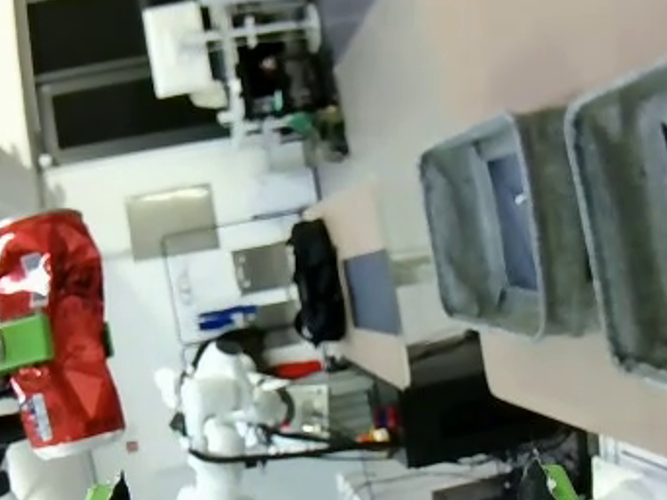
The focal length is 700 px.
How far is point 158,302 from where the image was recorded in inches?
213.00

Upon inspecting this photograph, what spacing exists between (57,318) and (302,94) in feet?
15.261

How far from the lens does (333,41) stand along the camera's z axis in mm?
4591

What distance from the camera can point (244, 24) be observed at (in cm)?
491.9

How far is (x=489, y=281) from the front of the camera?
0.911 metres

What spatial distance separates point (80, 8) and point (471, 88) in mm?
5573

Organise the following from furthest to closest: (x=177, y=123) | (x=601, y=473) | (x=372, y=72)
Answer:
(x=177, y=123) > (x=372, y=72) > (x=601, y=473)

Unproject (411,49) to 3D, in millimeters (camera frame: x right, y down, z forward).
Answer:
(369, -929, 3231)

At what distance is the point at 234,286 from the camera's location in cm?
549.9

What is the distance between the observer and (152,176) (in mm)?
5616

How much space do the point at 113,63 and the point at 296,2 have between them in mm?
1754

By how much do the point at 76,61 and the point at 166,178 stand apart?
1290 millimetres

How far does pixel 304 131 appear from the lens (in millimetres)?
4820

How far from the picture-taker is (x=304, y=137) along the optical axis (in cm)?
512.9

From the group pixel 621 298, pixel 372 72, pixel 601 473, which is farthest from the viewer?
pixel 372 72

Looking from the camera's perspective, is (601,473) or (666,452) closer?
(666,452)

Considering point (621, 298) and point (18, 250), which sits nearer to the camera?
point (18, 250)

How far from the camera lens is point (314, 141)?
4.903m

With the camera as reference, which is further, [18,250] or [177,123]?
[177,123]

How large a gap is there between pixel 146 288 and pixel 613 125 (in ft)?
16.896

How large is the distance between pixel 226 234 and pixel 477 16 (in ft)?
15.765

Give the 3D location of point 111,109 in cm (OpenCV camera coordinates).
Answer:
(-179.9, -117.2, 562.1)

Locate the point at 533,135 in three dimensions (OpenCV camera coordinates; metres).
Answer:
(0.184, -0.106, 0.636)
